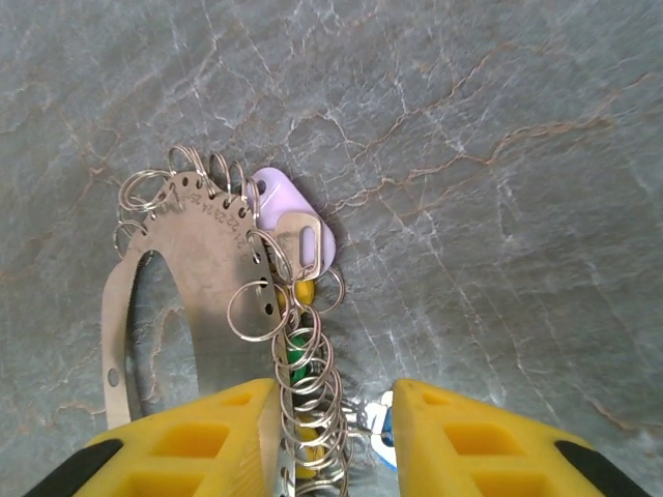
From the lens, the surface at <82, 169> is about 8.9 inches away.
Judging by eye, the surface at <220, 232> is 6.4 inches from the camera.
The range from the camera to the surface at <61, 173> is 9.3 inches.
